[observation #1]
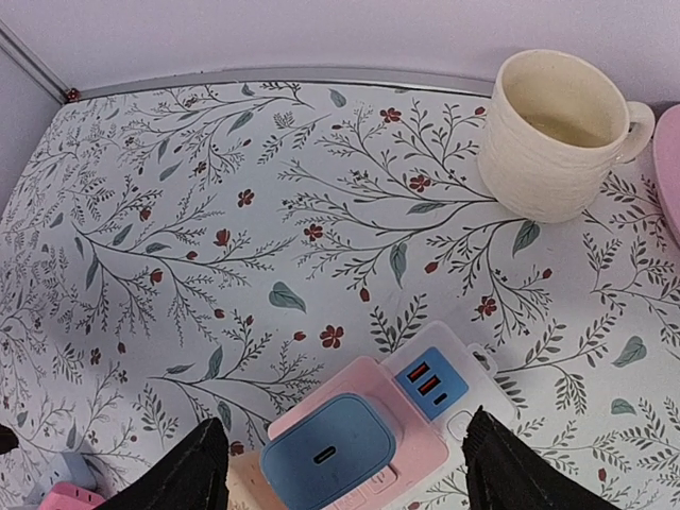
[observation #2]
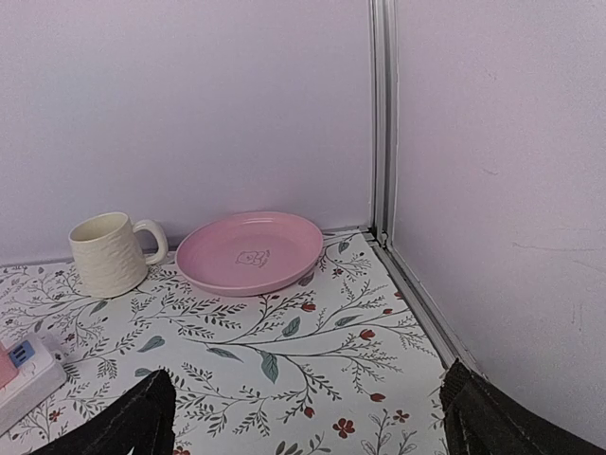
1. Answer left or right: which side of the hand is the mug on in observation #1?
right
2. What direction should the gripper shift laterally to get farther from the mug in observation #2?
right
